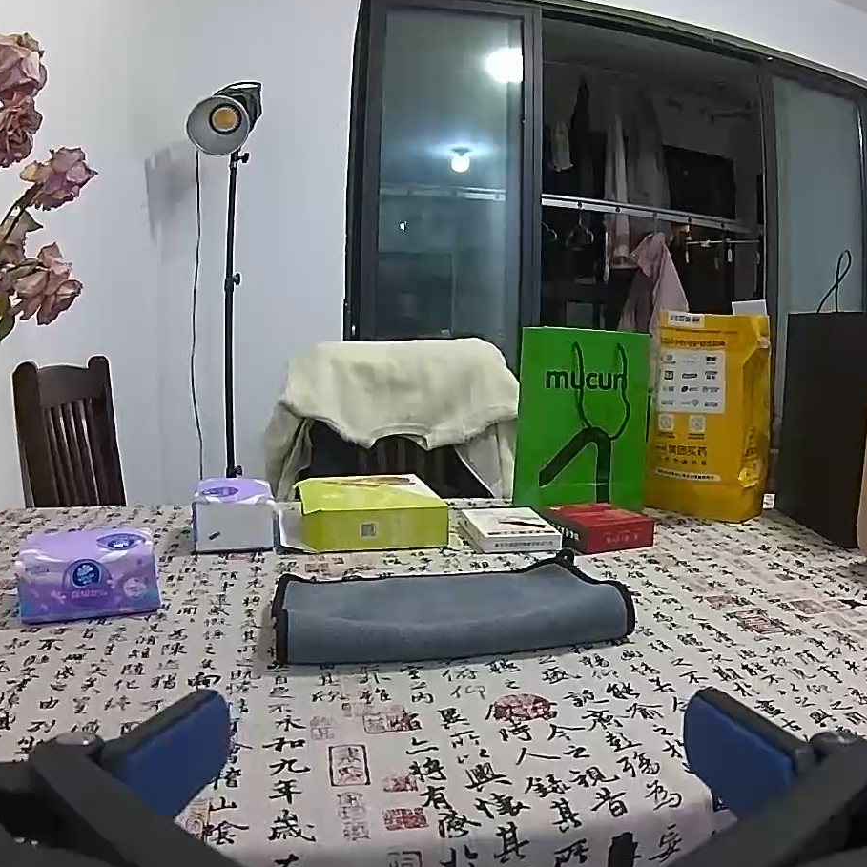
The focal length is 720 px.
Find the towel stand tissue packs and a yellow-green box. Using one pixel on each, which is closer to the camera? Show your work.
Towel stand tissue packs: at (87, 574), depth: about 56.9 cm
Yellow-green box: at (373, 515), depth: about 81.9 cm
Depths: 56.9 < 81.9
Closer: towel stand tissue packs
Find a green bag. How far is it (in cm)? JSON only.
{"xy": [583, 420], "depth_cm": 97.5}
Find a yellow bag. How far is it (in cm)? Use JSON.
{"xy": [712, 420], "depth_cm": 98.4}
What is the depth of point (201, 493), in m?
0.802
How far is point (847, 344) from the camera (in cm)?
86.5
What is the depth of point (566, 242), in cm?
331.5
